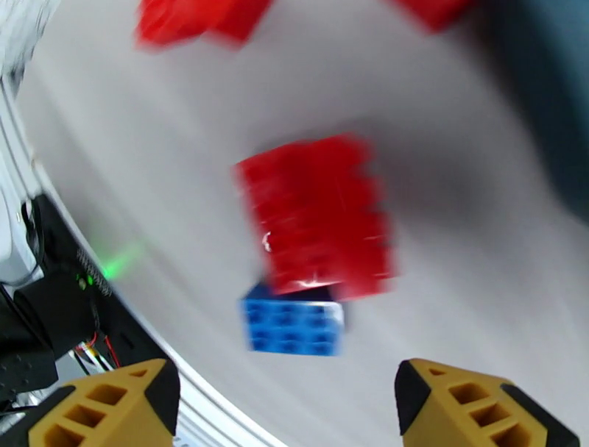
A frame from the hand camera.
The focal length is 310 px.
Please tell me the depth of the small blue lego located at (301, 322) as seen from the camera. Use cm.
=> It's 14.1 cm away.
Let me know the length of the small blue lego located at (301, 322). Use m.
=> Looks like 0.047 m.
